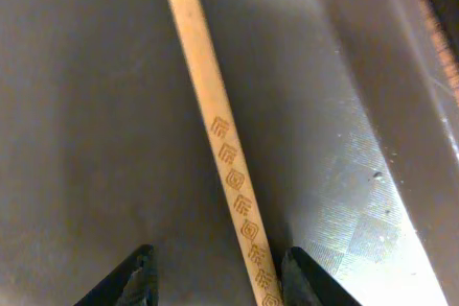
the brown tray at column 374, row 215 L/R of the jaws - Right
pre-approach end effector alignment for the chopstick - 0.001 m right, then 0.035 m up
the chopstick depth (from camera) - 0.084 m
camera depth of the brown tray - 0.086 m
